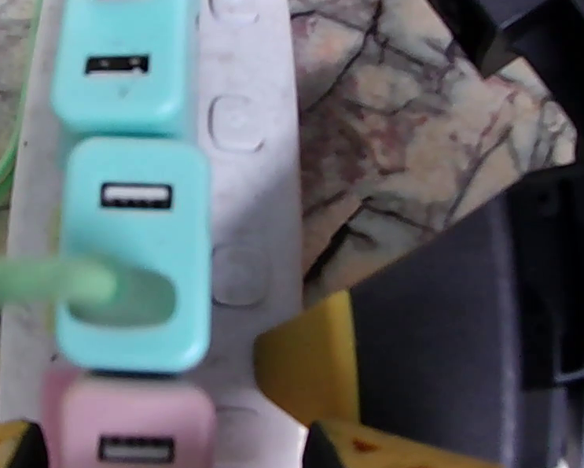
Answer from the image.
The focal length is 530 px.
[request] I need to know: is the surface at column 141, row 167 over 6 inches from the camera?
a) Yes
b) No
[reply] b)
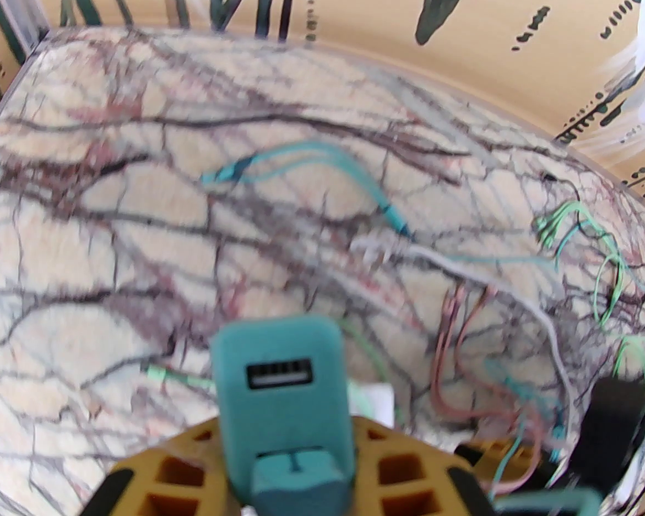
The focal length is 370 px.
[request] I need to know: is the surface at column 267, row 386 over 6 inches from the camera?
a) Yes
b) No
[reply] b)
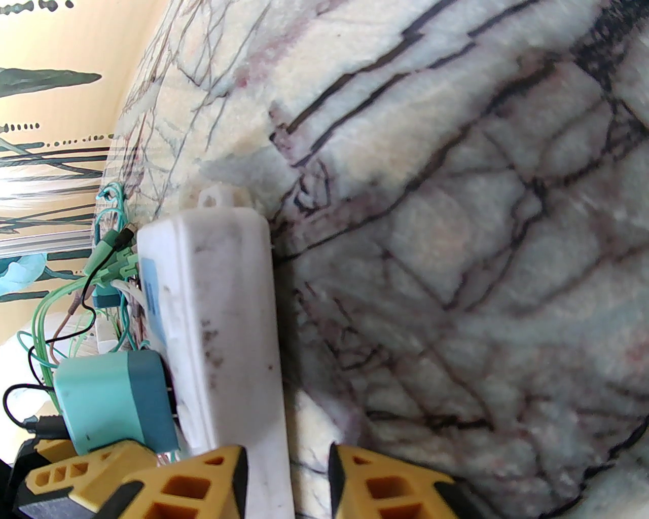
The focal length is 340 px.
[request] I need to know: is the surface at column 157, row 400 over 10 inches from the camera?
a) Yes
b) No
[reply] b)
